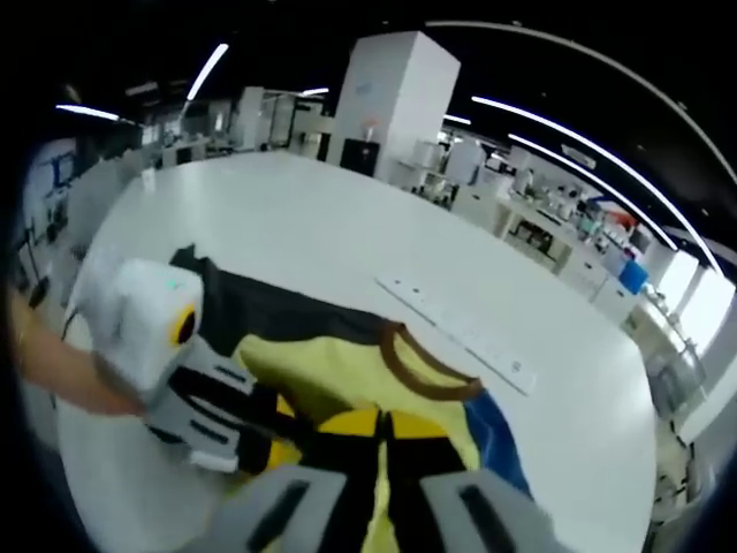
Input: Is the spot at 334,131 or the spot at 278,354 the nearer one? Answer in a sentence.
Output: The spot at 334,131 and the spot at 278,354 differ in depth, and the closer of them is the spot at 278,354.
Input: What's the distance to the spot at 276,433 from the camera position? Answer in a sentence.
Output: The spot at 276,433 has a depth from the camera of 15.2 centimeters.
Input: The spot at 514,206 is how far from the camera? Answer in a sentence.
Output: From the lens, the spot at 514,206 is about 192.6 centimeters away.
Input: camera to the spot at 285,245 distance pls
Tell me briefly.
Output: The spot at 285,245 is at a depth of 42.2 centimeters.
